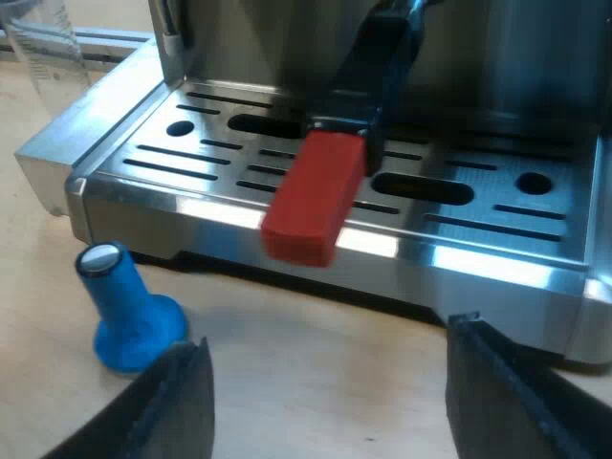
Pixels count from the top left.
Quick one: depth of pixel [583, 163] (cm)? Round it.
about 32 cm
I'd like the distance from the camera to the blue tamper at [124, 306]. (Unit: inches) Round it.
about 12 in
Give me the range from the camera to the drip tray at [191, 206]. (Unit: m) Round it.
about 0.33 m
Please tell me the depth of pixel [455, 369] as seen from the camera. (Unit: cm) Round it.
about 12 cm
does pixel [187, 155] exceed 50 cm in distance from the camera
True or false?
false
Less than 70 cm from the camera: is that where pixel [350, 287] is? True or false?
true
